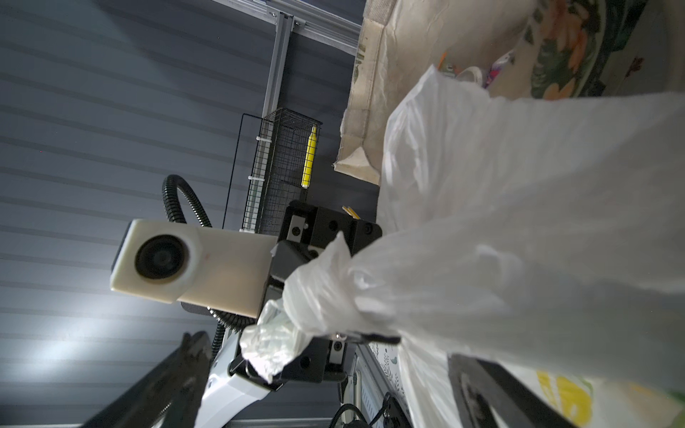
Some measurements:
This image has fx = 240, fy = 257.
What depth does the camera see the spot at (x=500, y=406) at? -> 6.6 cm
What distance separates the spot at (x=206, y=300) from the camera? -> 13.5 cm
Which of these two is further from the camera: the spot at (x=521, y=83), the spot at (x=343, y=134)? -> The spot at (x=343, y=134)
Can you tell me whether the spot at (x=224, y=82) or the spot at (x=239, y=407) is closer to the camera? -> The spot at (x=239, y=407)
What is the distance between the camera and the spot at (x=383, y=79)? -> 32.9 cm
